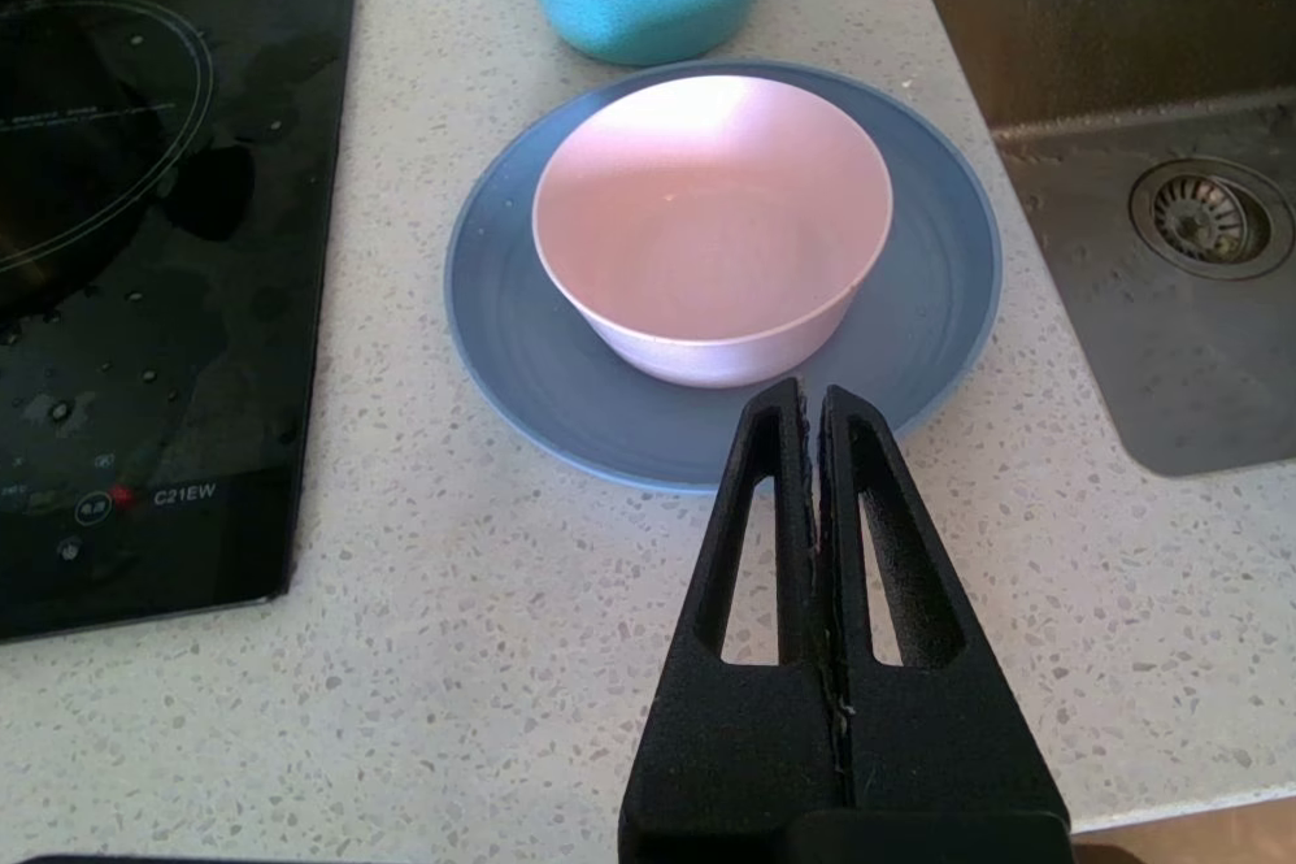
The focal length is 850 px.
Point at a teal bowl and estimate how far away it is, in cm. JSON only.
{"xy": [640, 17], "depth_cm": 35.3}
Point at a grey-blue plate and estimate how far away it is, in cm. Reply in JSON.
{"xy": [640, 429], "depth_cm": 26.6}
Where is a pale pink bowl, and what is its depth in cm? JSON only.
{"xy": [714, 186], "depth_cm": 30.7}
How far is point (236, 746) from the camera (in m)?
0.243
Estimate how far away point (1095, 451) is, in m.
0.273
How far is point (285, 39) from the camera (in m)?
0.400
